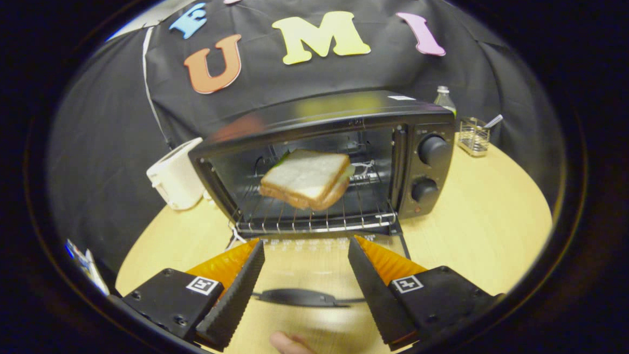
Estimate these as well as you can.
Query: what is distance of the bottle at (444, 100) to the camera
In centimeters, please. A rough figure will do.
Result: 28
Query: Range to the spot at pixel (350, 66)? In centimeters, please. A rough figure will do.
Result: 51
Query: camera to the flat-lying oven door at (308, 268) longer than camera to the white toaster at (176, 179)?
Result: no
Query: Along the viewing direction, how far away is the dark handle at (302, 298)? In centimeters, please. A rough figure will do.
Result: 17
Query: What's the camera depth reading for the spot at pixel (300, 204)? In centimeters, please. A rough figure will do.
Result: 21
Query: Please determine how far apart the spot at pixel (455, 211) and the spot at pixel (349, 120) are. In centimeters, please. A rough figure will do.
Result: 27
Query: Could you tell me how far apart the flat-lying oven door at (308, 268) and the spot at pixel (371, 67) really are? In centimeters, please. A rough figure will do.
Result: 70
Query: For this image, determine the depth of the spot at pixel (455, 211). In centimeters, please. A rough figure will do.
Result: 24
